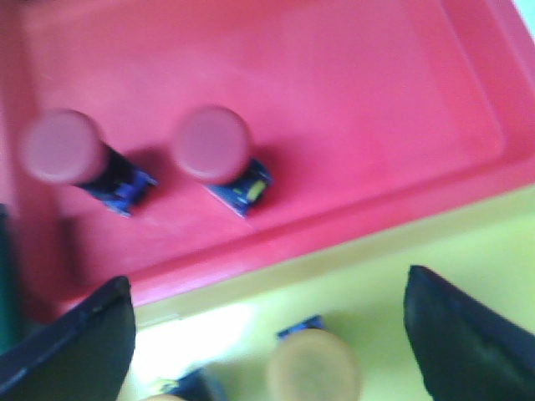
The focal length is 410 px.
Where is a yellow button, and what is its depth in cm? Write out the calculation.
Pixel: (313, 367)
Opposite edges: (269, 365), (357, 365)
Size in the image = 357 − 269 = 88 px
Real size ≈ 3.5 cm
Depth = focal length × real size / size in the image = 410 × 3.5 / 88 = 16.3 cm
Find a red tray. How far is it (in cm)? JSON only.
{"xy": [389, 110], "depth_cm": 26.6}
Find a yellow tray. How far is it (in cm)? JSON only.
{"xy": [221, 326], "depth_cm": 24.5}
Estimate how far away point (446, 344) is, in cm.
9.3
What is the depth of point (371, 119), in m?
0.266
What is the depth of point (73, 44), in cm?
29.9
